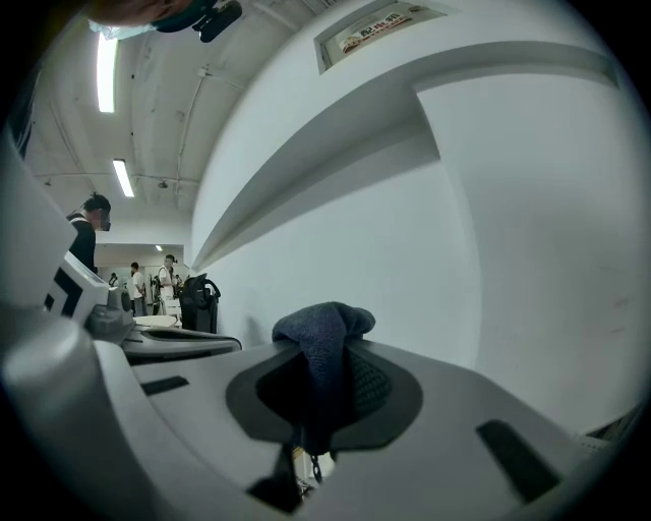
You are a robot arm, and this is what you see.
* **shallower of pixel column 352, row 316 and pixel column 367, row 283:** pixel column 352, row 316
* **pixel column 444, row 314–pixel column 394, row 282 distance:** 138 millimetres
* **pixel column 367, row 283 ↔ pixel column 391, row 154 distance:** 353 millimetres
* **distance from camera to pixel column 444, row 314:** 283 millimetres
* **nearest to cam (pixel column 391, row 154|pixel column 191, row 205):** pixel column 391, row 154
